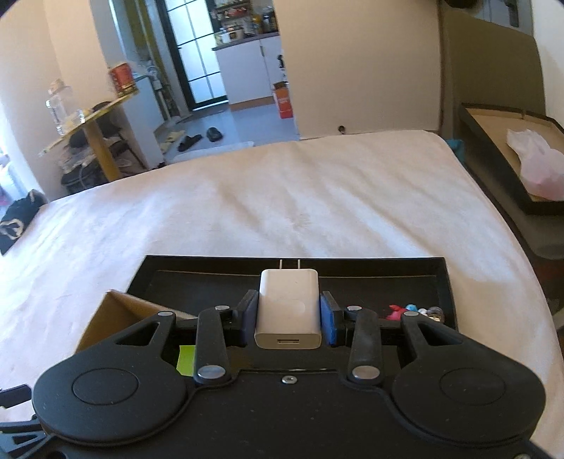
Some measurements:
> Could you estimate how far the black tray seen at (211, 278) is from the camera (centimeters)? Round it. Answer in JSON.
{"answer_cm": 34}
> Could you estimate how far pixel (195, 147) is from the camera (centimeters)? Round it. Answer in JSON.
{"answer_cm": 197}
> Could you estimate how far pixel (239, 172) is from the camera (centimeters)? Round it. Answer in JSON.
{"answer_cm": 57}
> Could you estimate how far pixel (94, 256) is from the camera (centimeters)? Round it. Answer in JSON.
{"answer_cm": 45}
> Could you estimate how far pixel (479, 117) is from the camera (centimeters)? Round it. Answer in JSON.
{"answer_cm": 46}
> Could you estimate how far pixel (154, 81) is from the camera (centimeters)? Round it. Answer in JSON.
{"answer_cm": 241}
